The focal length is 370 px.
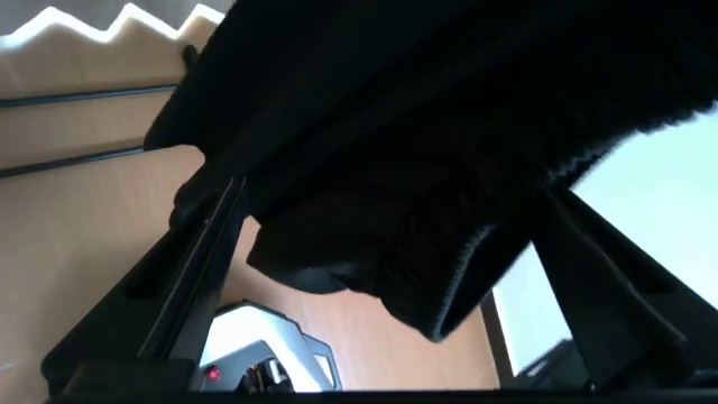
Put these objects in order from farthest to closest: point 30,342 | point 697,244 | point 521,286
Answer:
1. point 521,286
2. point 697,244
3. point 30,342

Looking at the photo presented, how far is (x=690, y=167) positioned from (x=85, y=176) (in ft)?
5.427

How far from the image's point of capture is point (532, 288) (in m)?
1.490

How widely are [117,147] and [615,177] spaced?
4.958 feet

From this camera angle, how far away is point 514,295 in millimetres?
1561

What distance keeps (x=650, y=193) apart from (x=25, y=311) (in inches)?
67.84

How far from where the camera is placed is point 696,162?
40.20 inches

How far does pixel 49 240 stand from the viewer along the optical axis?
2.938ft

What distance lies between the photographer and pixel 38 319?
86.3 centimetres

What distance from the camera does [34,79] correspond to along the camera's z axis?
918 millimetres

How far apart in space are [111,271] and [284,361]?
50.9cm

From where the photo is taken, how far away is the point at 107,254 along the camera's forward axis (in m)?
0.954

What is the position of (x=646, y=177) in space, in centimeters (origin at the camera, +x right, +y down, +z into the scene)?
(89.8, -7.0, 111.9)

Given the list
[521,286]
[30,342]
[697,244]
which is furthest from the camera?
[521,286]

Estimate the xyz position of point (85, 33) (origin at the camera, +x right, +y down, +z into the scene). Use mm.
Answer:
(-725, -452, 986)

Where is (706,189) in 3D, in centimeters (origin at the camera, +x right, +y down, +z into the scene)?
(98.4, -3.2, 101.8)

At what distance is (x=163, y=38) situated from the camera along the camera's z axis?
1093 millimetres

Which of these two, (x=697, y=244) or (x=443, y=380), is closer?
(x=697, y=244)

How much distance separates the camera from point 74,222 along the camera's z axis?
92.7 cm

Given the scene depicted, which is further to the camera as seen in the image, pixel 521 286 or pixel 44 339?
pixel 521 286

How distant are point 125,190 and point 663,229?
1583 millimetres

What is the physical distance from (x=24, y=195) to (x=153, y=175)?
28.2cm
